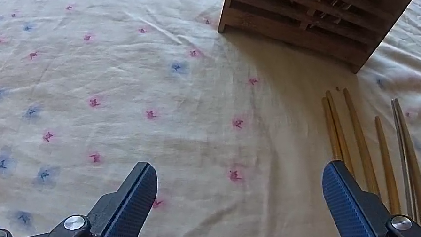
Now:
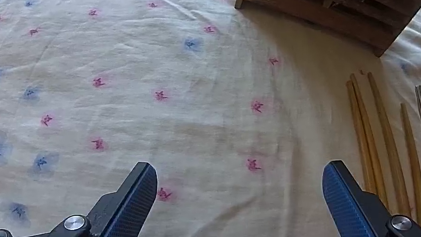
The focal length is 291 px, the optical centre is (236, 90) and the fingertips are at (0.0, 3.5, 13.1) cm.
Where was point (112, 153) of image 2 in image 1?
[108, 166]
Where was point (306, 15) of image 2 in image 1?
[284, 37]
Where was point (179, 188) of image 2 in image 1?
[168, 197]
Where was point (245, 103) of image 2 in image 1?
[227, 120]
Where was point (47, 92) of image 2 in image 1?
[48, 111]
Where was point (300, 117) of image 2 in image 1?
[277, 131]
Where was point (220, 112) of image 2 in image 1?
[204, 128]
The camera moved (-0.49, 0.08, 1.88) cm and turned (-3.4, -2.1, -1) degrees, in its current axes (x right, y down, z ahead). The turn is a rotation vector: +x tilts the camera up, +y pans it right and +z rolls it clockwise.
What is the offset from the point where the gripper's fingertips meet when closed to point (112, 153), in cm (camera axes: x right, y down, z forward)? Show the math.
Match in image 1: (108, 166)
Lens distortion: too large to triangulate
Estimated depth: about 13.8 cm
Right of the camera: about -6.4 cm
Down from the camera: about 3.3 cm
From the fingertips = (right, down, depth) - fingertips = (-6.4, 3.3, 13.8) - (0.0, 3.5, 13.1) = (-6.4, -0.2, 0.7) cm
Would closing now pinch that exact spot? no
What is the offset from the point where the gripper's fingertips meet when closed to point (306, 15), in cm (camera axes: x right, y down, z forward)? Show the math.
Match in image 1: (284, 37)
Lens distortion: small
Corrected for the turn = (284, 37) rotated by (3.4, 2.1, 1) degrees = (297, 19)
Shift in x = 297 - 306 = -9 px, too small to triangulate
Estimated depth: about 22.5 cm
Right of the camera: about 5.6 cm
Down from the camera: about -6.0 cm
From the fingertips = (right, down, depth) - fingertips = (5.6, -6.0, 22.5) - (0.0, 3.5, 13.1) = (5.6, -9.5, 9.4) cm
Would closing now pinch that exact spot? no
